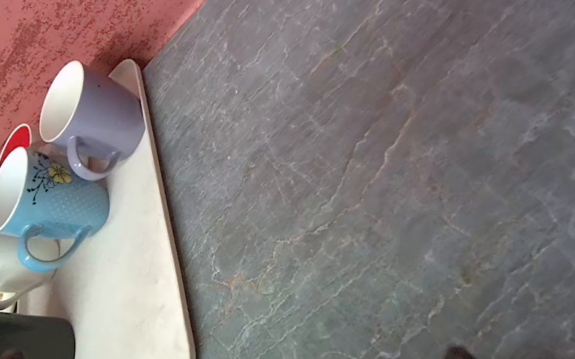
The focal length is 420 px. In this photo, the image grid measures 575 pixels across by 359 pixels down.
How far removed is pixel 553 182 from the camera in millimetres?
236

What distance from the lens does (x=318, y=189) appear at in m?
0.31

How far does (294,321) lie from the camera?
29.5cm

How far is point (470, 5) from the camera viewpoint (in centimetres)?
28.4

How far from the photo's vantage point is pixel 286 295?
0.30 metres

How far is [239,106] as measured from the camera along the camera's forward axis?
15.02 inches

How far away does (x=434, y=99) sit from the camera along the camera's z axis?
0.28 meters

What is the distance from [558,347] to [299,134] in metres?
0.19

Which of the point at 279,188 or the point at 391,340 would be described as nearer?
the point at 391,340

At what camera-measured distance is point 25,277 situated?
447mm

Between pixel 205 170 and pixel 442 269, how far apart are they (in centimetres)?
21.5

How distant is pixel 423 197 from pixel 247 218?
0.14 metres

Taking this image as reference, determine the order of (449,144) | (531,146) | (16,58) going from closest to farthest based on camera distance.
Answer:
(531,146)
(449,144)
(16,58)

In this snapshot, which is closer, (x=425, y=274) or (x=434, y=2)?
(x=425, y=274)

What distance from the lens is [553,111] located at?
9.59 inches

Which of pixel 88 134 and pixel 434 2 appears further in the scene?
pixel 88 134

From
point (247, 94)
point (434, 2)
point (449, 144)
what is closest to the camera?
point (449, 144)

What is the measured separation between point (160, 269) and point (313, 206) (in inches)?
6.40

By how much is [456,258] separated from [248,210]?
15.5cm

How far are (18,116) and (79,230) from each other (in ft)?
0.70

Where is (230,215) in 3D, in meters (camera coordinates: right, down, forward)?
(-0.051, 0.027, 0.352)

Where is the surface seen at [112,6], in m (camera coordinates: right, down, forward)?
(-0.205, -0.190, 0.448)

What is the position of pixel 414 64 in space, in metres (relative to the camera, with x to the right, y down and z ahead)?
(0.085, -0.075, 0.295)
